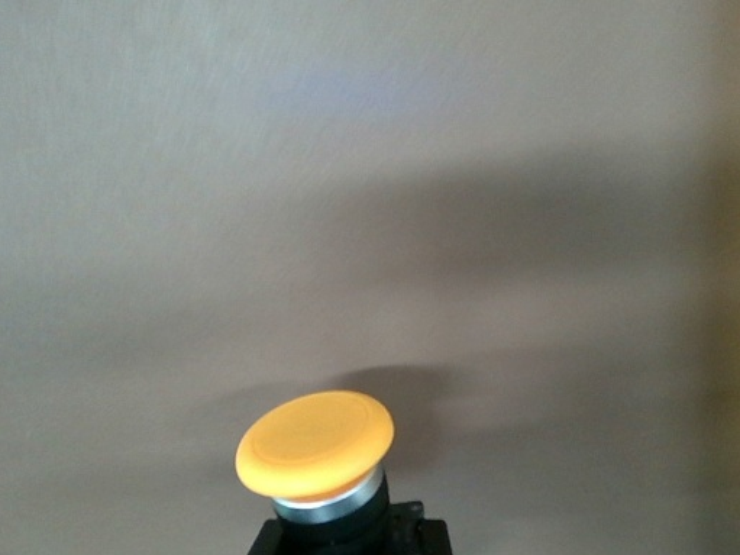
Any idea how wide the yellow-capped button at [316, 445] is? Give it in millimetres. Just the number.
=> 41
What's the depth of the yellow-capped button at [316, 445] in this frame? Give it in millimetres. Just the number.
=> 145
